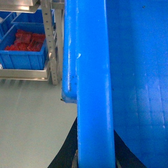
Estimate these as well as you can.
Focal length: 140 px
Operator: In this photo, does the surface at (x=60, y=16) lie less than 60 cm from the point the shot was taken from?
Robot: No
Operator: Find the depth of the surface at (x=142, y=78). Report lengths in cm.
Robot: ~23 cm
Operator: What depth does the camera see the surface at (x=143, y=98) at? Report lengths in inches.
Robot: ~9 in
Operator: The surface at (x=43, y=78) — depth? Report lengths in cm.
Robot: ~116 cm
